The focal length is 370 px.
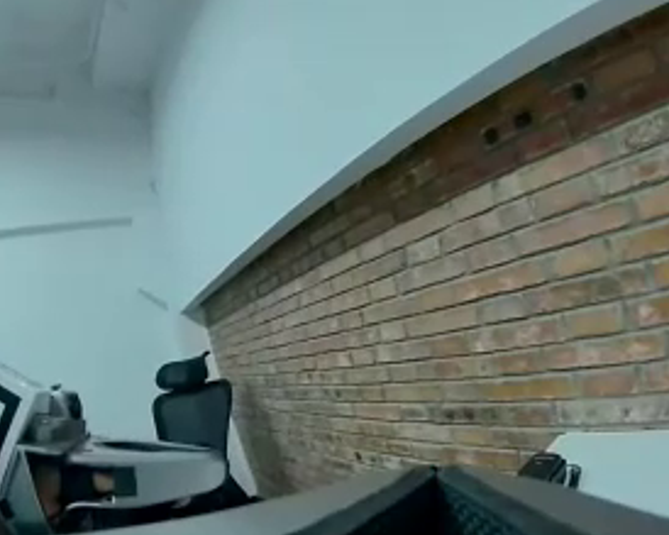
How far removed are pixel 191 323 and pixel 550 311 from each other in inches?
88.95

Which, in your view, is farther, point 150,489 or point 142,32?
point 142,32

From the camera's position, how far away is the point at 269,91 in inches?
42.63

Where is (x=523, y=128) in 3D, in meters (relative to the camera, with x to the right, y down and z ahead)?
(0.335, -0.263, 0.593)

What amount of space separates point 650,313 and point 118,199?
110.45 inches

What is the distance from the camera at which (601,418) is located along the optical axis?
0.518 meters

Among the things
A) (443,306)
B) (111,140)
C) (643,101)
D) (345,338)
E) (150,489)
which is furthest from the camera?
(111,140)

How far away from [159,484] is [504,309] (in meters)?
0.646

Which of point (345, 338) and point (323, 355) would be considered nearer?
point (345, 338)

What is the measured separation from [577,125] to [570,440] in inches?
22.78

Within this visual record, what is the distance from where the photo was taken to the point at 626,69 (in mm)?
424

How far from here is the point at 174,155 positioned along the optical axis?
6.710 ft

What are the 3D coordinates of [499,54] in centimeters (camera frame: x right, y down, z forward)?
(23.4, -33.2, 48.2)

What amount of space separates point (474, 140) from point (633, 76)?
0.324m

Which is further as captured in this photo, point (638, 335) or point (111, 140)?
point (111, 140)

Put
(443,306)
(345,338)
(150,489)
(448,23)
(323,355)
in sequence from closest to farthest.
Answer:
(150,489) → (448,23) → (443,306) → (345,338) → (323,355)

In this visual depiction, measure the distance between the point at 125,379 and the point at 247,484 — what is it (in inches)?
38.96

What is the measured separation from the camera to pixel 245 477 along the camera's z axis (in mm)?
2272

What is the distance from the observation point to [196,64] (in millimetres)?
1659

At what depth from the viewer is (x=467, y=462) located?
0.800 m

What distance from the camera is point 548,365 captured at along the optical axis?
60.3 centimetres

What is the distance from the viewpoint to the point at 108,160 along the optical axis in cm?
243.5

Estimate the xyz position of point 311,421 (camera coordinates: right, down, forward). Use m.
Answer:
(-0.108, 0.599, 1.423)
